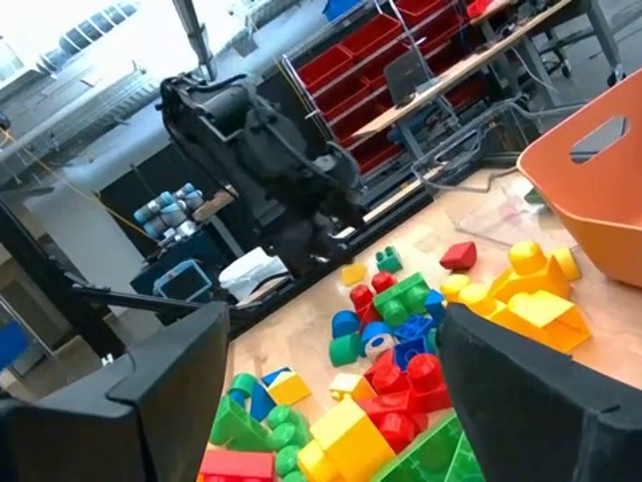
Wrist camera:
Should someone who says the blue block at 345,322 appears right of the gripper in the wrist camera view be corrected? No.
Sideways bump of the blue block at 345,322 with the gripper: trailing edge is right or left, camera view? Left.
